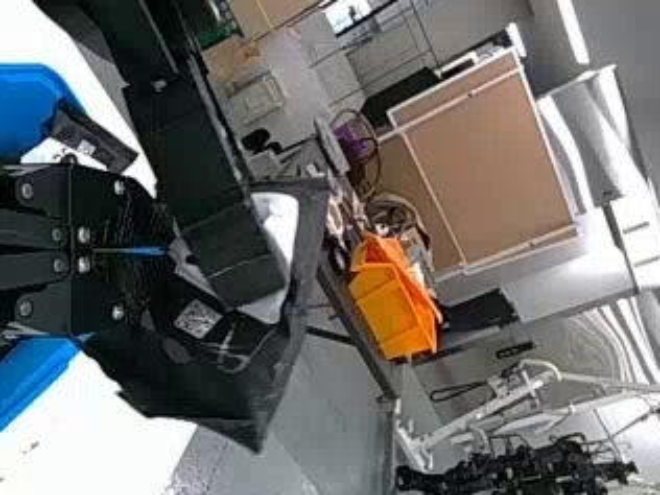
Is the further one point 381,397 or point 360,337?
point 381,397

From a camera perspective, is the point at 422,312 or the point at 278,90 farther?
the point at 278,90

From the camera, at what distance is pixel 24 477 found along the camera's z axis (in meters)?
0.35

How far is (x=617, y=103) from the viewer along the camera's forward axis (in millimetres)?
3726

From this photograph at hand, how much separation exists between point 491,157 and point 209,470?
270.8 centimetres

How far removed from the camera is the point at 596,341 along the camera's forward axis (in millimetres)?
4636

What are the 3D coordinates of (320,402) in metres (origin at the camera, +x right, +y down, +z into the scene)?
(-0.054, 0.855, 2.506)

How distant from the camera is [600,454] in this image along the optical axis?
2764 millimetres

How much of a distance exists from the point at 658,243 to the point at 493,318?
160.7 cm

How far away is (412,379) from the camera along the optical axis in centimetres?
417.5

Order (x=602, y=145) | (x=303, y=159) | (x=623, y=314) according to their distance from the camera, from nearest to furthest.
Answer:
(x=303, y=159) < (x=602, y=145) < (x=623, y=314)

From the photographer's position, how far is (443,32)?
4.96 metres

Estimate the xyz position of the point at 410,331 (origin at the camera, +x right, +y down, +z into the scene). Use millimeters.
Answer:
(233, 244, 1329)

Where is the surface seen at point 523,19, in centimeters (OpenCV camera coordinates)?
(204.6, -241.8, 483.5)

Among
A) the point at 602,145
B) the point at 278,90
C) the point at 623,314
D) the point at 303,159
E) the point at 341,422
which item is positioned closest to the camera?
the point at 303,159

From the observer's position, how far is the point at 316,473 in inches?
85.78

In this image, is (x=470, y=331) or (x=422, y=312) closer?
(x=422, y=312)

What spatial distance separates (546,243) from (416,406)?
172.1 cm

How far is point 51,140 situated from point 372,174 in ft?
10.00

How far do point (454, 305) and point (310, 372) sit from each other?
3018 mm

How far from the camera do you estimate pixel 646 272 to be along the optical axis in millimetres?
4017

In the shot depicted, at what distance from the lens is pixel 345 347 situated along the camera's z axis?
10.380 ft

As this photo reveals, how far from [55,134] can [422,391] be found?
14.174ft
